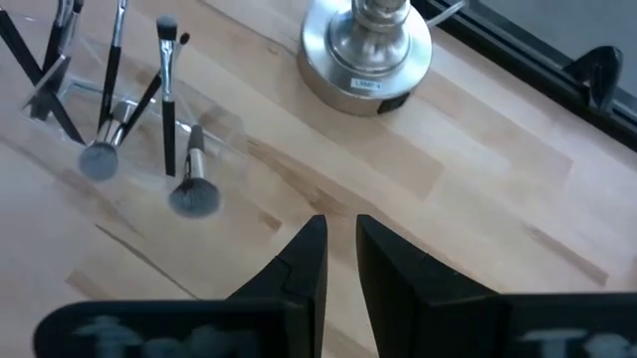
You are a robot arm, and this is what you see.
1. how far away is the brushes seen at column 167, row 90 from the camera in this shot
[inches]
Its depth is about 8.2 inches.
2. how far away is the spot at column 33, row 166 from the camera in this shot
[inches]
Its depth is about 10.5 inches.
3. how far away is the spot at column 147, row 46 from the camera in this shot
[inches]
Its depth is about 12.1 inches.
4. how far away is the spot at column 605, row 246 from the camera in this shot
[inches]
Its depth is about 12.3 inches.
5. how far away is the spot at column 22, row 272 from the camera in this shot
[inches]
Its depth is about 9.6 inches.
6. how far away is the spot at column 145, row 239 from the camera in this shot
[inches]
Its depth is about 10.3 inches.
